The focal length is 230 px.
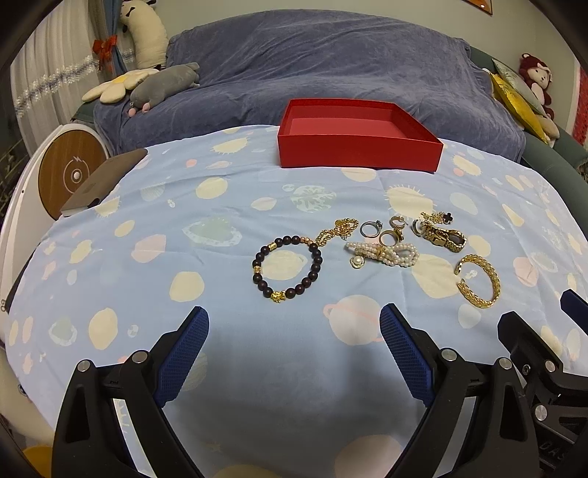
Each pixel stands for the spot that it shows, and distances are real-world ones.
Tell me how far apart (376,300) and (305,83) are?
905 millimetres

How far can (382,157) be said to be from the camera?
28.3cm

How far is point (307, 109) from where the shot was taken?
1.436ft

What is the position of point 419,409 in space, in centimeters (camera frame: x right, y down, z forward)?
(8.4, 11.1, 10.9)

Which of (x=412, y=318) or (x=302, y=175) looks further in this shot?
(x=302, y=175)

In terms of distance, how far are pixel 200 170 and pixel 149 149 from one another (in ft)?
0.824

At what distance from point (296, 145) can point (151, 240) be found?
0.217 metres

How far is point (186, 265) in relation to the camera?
0.201 metres

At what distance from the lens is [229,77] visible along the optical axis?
95.5 cm

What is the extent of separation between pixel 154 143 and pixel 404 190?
1.045m

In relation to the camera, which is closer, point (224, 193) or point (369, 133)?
point (224, 193)

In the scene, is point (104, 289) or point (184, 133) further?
point (184, 133)

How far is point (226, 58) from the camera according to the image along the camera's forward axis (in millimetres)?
965

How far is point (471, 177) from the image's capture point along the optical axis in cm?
28.9

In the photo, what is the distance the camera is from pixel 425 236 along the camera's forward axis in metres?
0.211

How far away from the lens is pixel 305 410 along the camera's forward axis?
0.119 m

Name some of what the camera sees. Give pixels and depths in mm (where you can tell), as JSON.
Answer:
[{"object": "round wooden disc", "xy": [71, 173]}, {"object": "gold watch", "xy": [443, 235], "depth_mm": 203}, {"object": "gold cuff bangle", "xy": [477, 280]}, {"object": "dark bead bracelet", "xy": [286, 268]}, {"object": "empty red box", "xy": [358, 134]}, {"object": "blue-covered sofa", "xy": [323, 74], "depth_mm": 869}]

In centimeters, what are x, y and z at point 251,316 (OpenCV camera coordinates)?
(-3.3, 5.2, 16.7)
